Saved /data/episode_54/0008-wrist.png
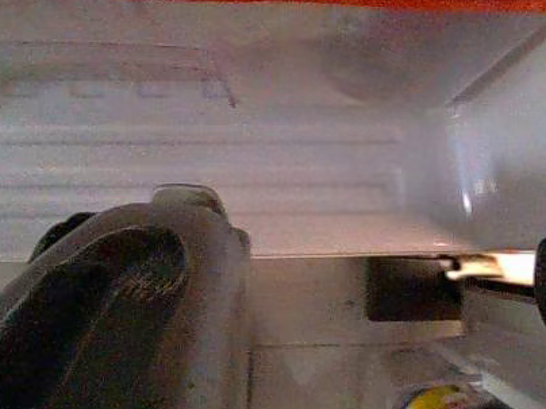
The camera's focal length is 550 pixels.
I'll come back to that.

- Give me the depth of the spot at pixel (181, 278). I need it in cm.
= 10.4
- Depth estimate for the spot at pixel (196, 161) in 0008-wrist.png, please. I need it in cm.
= 43.1
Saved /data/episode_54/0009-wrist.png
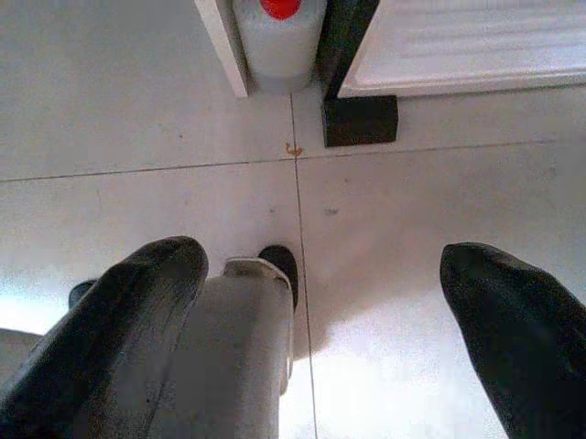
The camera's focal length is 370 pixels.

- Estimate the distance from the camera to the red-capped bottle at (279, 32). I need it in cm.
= 40.5
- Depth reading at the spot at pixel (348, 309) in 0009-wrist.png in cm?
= 61.1
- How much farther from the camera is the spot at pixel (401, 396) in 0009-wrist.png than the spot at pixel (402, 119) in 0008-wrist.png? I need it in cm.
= 19.5
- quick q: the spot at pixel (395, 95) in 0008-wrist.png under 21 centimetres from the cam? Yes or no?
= no
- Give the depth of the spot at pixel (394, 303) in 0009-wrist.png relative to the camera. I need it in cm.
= 61.4
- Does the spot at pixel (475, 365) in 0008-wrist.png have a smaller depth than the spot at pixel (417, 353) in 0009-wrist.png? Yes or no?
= yes
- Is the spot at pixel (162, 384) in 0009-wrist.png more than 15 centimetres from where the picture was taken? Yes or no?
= no
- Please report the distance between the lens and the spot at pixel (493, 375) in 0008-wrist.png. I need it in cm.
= 38.6
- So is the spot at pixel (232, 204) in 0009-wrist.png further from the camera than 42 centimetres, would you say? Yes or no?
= yes
